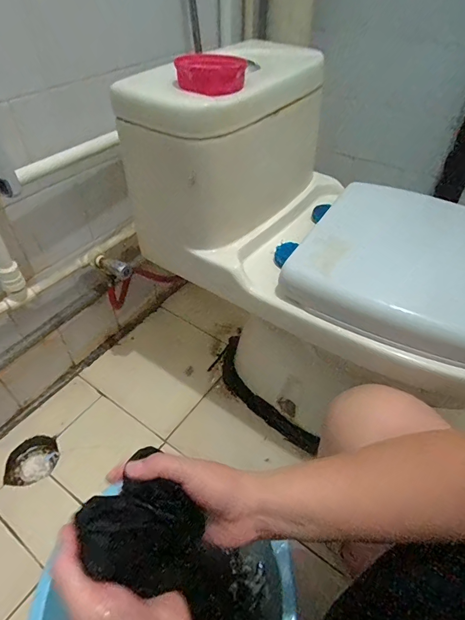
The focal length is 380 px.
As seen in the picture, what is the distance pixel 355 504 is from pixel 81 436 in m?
0.712

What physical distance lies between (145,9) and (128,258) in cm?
50.8

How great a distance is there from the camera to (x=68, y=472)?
798 millimetres

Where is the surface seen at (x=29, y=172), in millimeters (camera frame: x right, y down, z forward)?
(-315, -213, 588)

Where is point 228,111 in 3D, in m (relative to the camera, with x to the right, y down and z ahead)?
(-0.005, -0.255, 0.486)

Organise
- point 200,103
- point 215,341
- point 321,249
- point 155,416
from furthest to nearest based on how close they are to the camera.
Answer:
1. point 215,341
2. point 155,416
3. point 321,249
4. point 200,103

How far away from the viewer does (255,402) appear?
893 millimetres

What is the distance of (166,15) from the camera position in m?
0.781

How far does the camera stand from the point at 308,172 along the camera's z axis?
2.751 feet

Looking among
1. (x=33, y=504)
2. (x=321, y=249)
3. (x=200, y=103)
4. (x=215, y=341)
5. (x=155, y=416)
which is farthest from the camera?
(x=215, y=341)

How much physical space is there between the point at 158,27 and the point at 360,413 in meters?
0.841

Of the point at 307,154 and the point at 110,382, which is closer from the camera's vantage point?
the point at 307,154

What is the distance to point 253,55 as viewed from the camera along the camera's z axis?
0.773 m

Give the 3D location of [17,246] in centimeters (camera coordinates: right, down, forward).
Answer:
(-40.3, -11.9, 71.1)

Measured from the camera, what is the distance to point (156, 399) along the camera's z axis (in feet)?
3.023

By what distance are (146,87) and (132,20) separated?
360 mm

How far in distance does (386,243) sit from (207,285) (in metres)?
0.407

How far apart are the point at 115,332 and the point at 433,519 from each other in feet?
2.861

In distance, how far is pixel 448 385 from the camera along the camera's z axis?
1.612 feet

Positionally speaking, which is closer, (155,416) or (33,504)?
(33,504)

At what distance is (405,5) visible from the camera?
0.425 m

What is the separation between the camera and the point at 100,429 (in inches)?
34.14

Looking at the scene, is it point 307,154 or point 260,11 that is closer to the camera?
point 307,154
